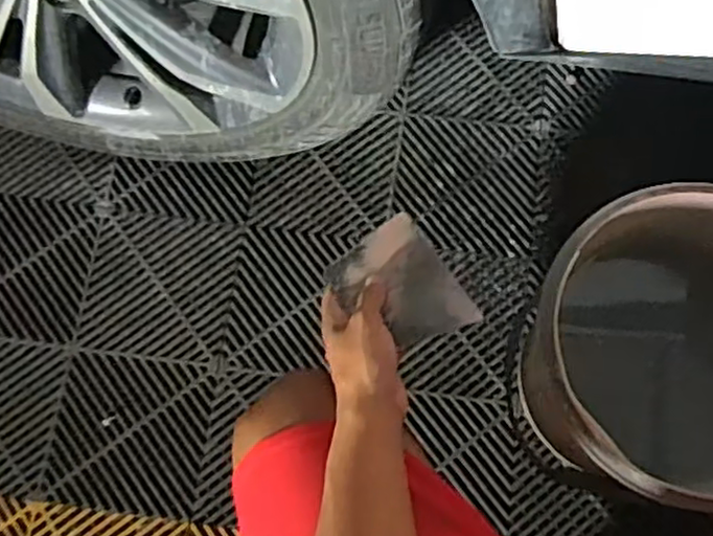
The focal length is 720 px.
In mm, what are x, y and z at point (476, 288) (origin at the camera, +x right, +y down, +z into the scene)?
(167, 29, 986)

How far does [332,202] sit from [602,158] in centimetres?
38.9

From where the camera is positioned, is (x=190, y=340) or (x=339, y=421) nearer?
(x=339, y=421)

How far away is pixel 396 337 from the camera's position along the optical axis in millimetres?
625

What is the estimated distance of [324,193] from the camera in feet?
3.399

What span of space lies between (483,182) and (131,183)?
50.5 cm

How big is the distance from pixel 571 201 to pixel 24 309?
0.776 m

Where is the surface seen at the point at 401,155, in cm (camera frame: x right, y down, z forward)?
(6.7, -16.2, 104.4)

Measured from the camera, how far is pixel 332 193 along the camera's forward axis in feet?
3.403

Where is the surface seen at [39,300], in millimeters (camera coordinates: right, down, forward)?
(-435, 46, 1012)

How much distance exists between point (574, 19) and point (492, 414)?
1.696 ft

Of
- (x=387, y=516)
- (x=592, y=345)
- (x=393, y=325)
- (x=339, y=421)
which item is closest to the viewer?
(x=387, y=516)

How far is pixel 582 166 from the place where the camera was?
3.323 feet

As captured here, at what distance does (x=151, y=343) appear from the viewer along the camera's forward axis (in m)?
0.986

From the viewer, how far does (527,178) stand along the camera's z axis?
1026 mm

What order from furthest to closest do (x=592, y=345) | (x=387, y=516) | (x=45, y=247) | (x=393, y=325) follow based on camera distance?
(x=45, y=247) → (x=592, y=345) → (x=393, y=325) → (x=387, y=516)

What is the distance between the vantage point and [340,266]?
2.251 ft

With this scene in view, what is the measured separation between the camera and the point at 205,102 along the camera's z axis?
0.866 meters

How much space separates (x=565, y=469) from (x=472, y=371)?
0.173 meters

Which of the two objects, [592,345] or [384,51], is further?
[592,345]

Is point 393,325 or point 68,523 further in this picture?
point 68,523

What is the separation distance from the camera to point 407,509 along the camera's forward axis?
53.2cm

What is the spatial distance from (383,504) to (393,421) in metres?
0.072
